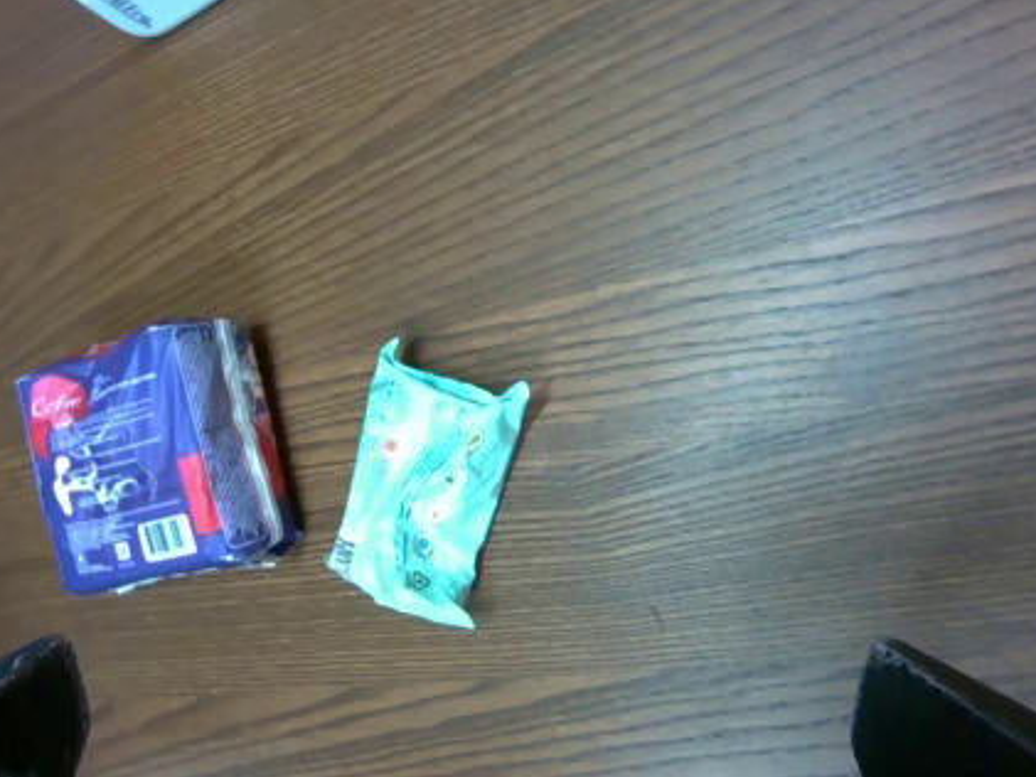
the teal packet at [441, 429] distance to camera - 34.7cm
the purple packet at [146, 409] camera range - 38.0cm
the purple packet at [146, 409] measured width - 13.0cm
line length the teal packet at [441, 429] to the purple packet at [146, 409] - 14.6cm
